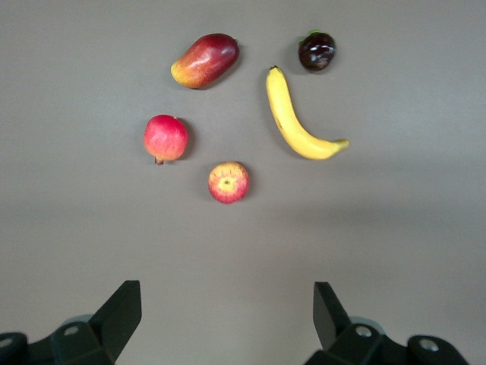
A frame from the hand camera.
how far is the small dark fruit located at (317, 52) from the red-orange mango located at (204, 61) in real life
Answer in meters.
0.184 m
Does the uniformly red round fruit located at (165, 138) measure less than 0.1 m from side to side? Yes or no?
yes
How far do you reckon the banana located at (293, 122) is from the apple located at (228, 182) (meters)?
0.152 m
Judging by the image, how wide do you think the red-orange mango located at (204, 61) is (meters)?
0.066 m
